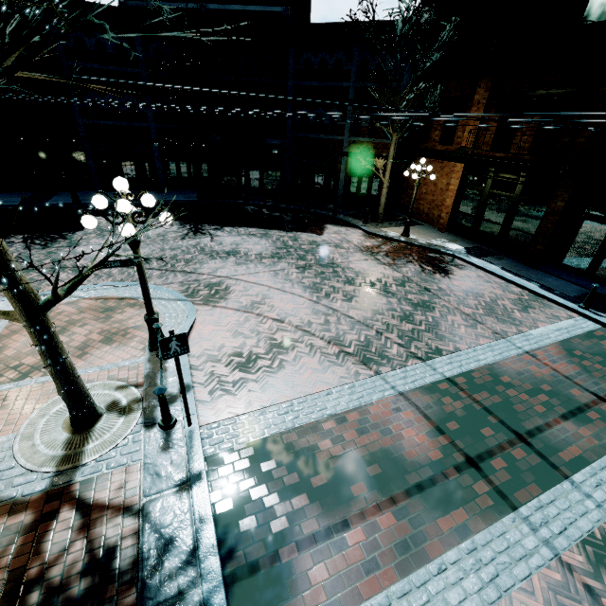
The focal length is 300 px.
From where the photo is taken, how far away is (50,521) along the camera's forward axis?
4.00m

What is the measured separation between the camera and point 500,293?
10.9 metres

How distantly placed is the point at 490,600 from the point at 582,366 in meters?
6.48

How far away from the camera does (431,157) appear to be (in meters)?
16.8

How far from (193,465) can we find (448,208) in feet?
54.9

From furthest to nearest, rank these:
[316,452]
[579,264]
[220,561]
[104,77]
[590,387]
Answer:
[104,77], [579,264], [590,387], [316,452], [220,561]

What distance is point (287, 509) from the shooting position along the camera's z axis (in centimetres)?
438

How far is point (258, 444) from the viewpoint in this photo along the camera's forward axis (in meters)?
5.24

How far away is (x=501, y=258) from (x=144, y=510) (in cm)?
1542

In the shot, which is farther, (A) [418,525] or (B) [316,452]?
(B) [316,452]

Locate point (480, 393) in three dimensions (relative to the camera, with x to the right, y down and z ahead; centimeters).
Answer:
(386, 197, 659)

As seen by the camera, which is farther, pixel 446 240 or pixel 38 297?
pixel 446 240

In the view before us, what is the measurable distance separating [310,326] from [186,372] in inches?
136

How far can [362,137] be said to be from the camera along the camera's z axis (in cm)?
1905

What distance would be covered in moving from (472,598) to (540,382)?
16.8 feet

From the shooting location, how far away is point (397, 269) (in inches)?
485

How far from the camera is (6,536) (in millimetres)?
3842

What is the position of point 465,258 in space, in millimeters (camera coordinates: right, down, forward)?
(7172, -1945, 13383)

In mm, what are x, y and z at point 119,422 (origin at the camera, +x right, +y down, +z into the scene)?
(-3196, 2089, 5285)

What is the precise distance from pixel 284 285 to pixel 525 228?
10.9 meters

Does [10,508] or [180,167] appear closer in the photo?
[10,508]

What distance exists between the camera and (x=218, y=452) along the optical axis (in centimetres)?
508

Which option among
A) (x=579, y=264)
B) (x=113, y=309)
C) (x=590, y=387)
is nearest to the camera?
(x=590, y=387)
